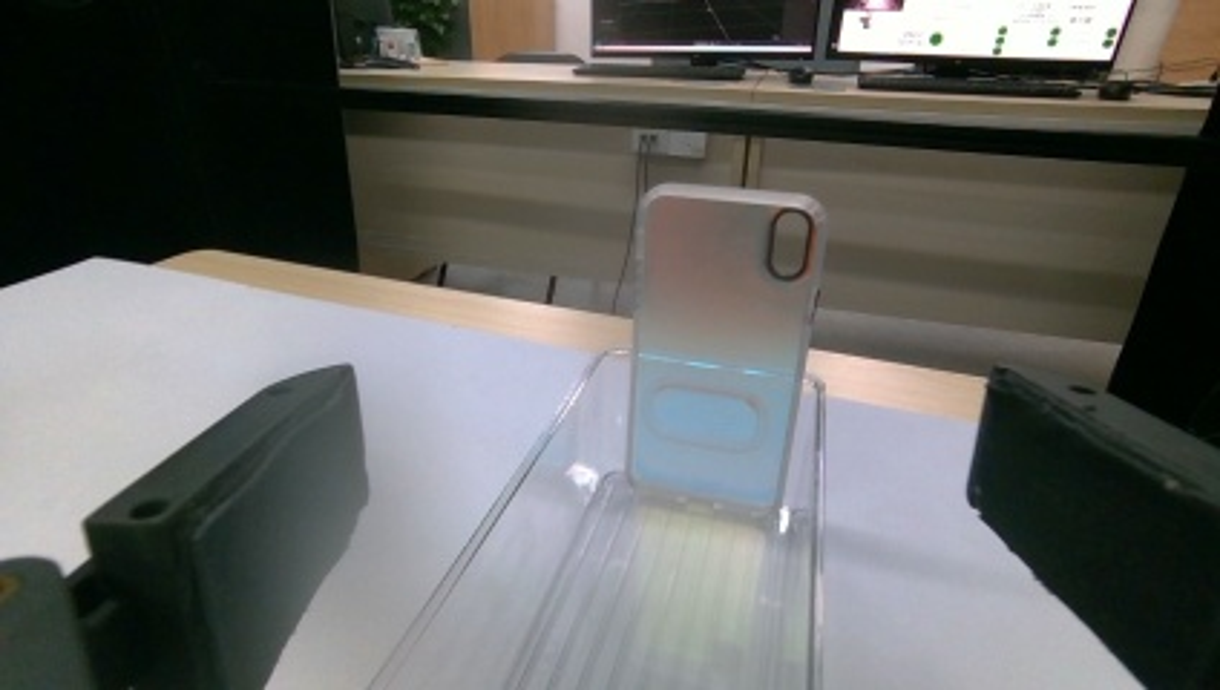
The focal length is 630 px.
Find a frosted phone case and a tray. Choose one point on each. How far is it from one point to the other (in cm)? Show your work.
Frosted phone case: at (729, 240), depth ~ 24.9 cm
Tray: at (617, 587), depth ~ 25.8 cm
Gap in the image plane ~ 14.9 cm
Depth gap = 25.8 - 24.9 = 0.9 cm
Total distance = sqrt(gap in the image plane**2 + depth gap**2) = sqrt(14.9**2 + 0.9**2) = 14.9 cm
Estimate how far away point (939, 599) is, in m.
0.25
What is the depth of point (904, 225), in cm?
139.3
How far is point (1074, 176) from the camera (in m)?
1.26
